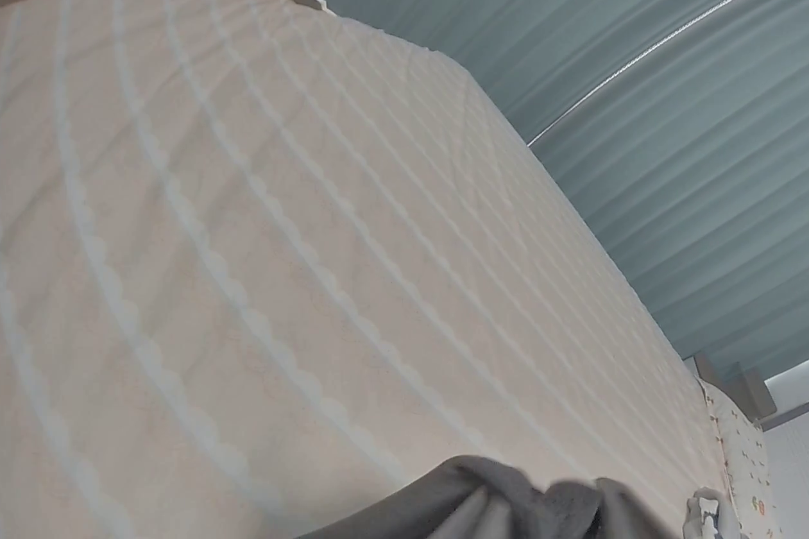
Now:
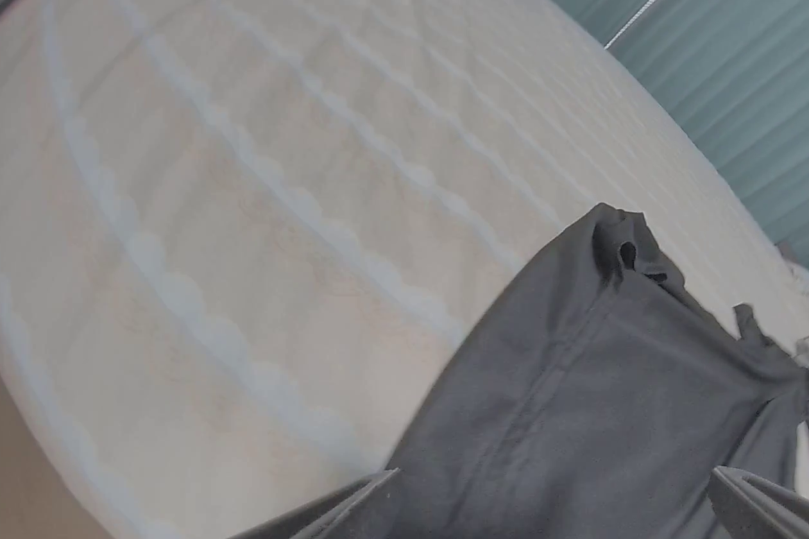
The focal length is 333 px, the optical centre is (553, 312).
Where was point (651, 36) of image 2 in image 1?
[584, 133]
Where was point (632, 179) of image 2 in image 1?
[454, 349]
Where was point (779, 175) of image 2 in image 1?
[700, 288]
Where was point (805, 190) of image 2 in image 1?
[725, 304]
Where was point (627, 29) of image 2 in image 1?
[560, 123]
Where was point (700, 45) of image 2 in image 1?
[633, 148]
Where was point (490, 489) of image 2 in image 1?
out of view
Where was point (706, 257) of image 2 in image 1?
[556, 443]
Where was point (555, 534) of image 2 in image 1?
out of view
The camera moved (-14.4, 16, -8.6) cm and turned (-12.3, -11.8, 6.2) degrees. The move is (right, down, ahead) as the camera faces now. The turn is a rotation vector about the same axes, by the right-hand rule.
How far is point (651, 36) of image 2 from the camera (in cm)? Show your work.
In image 1: (584, 133)
Lens distortion: too large to triangulate
Depth by eye: about 114.6 cm
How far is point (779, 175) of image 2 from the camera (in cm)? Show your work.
In image 1: (700, 288)
Lens distortion: too large to triangulate
Depth by eye: about 135.7 cm
